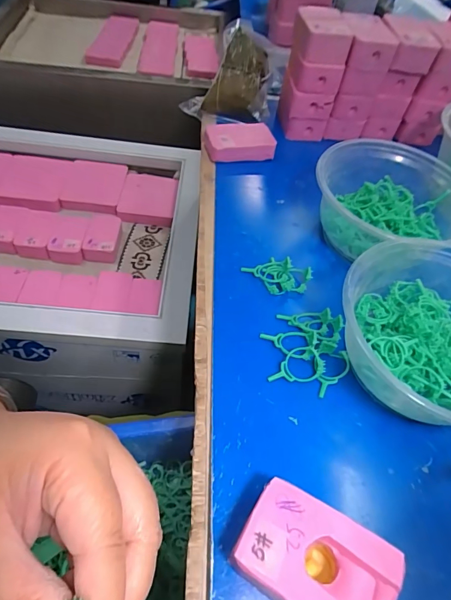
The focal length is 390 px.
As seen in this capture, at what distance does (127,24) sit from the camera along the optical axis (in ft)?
2.910

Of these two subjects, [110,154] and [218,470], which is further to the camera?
[110,154]

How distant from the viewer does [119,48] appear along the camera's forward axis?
2.614ft

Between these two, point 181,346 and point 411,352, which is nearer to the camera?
point 411,352

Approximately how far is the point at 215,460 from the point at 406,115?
1.449ft

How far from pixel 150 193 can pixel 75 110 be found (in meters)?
0.249

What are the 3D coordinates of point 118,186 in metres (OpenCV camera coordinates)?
(-0.189, -0.200, 0.677)

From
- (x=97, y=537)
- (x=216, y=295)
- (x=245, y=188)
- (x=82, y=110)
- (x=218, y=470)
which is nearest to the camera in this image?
(x=97, y=537)

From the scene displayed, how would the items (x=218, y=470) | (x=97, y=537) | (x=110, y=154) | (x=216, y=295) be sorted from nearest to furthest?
(x=97, y=537) → (x=218, y=470) → (x=216, y=295) → (x=110, y=154)

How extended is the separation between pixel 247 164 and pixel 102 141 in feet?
1.207

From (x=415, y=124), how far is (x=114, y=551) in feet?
1.686

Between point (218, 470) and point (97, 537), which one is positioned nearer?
point (97, 537)

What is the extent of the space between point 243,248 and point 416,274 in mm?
141

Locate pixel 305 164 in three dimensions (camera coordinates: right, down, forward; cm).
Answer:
(8.9, -15.2, 43.5)

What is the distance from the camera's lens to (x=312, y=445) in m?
0.247

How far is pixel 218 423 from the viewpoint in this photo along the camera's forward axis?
9.72 inches

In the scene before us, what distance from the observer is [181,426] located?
1.005 ft

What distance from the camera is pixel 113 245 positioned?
558 millimetres

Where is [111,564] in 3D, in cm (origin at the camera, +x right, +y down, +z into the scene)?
(-3.8, 8.9, 13.0)

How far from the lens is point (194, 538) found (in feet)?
0.694

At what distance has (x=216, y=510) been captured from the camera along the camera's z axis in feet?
0.712

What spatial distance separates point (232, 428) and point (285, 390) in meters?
0.046

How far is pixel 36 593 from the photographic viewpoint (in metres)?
0.125
